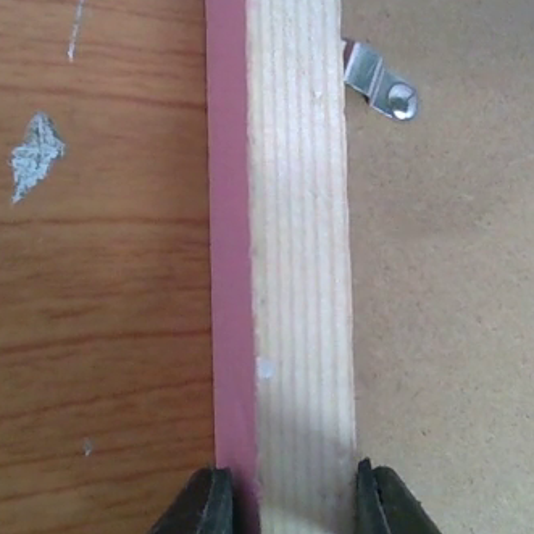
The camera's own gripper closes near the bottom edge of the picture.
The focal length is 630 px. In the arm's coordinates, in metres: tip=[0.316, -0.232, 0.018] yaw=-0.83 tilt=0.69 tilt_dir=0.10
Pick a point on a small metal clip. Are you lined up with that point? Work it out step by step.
Small metal clip: at (387, 91)
Going straight down, the gripper lands at: (292, 509)
Error right in the image: about 0.022 m
Error up in the image: about 0.070 m
Image right, in the arm's axes = (cos(yaw), sin(yaw)) = (cos(-0.83), sin(-0.83)) = (0.675, -0.738)
Image up, in the arm's axes = (-sin(yaw), cos(yaw)) = (0.738, 0.675)
Move = error right * image right + error up * image up = 0.022 * (0.675, -0.738) + 0.070 * (0.738, 0.675) = (0.067, 0.031) m
Goal = tip + move = (0.316, -0.232) + (0.067, 0.031) = (0.383, -0.201) m
Length of the move = sqrt(0.067^2 + 0.031^2) = 0.074 m
Lined up (within 0.02 m)? 0.074 >= 0.02, so no
